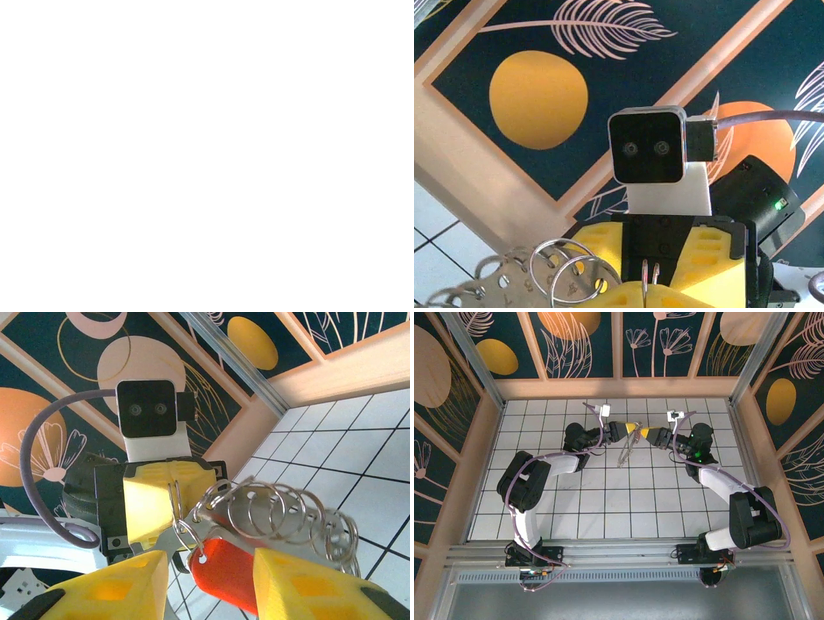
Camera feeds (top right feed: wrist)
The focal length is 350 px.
Tell me the distance from the camera to pixel (773, 235). (Unit: m)
0.257
Is pixel (433, 133) more distant from the camera than 0.52 metres? Yes or no?
Yes
what is distance of pixel (601, 100) to the camera
(Unit: m)
0.650
Is pixel (649, 181) more distant from the camera than 0.5 metres? Yes or no?
No
